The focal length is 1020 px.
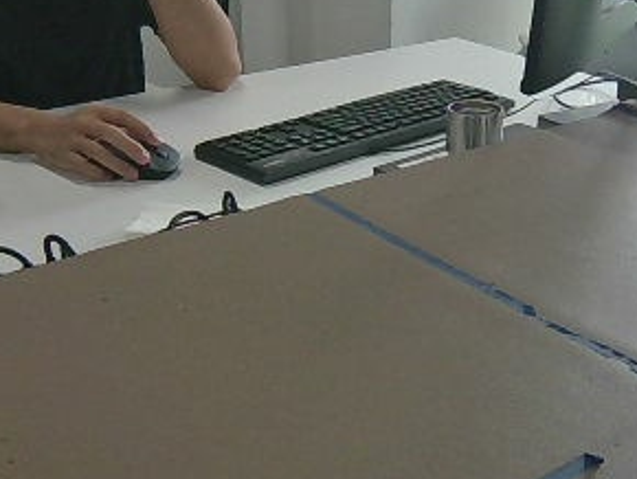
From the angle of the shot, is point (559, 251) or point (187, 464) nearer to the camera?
point (187, 464)

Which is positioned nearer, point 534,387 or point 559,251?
point 534,387

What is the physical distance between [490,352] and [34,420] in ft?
0.861

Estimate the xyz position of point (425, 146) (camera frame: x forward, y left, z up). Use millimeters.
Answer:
(1253, -131, 115)

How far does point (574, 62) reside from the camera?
1071 millimetres

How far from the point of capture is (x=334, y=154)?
1201 millimetres

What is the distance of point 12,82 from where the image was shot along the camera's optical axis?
1438 mm

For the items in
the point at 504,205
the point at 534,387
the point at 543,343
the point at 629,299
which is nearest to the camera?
the point at 534,387

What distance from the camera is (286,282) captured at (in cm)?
71.5

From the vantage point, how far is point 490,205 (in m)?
0.836

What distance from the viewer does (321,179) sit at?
115.8 centimetres

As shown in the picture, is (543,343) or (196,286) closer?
(543,343)

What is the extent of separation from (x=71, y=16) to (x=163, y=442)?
1.023 metres

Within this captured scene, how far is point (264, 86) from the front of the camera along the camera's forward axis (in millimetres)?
1515

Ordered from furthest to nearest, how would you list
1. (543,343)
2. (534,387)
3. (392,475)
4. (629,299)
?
(629,299) > (543,343) > (534,387) > (392,475)

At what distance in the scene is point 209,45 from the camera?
4.645 feet

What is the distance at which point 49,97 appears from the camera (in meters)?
1.468

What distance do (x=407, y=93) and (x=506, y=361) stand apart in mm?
841

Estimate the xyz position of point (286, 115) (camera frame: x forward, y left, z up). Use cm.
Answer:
(138.8, 4.1, 16.6)

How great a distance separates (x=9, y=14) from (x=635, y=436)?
1.126 metres

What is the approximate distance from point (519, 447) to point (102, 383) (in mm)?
242

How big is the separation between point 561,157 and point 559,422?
1.460ft

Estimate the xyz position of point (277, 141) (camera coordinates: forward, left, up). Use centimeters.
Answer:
(122.7, 4.7, 11.6)
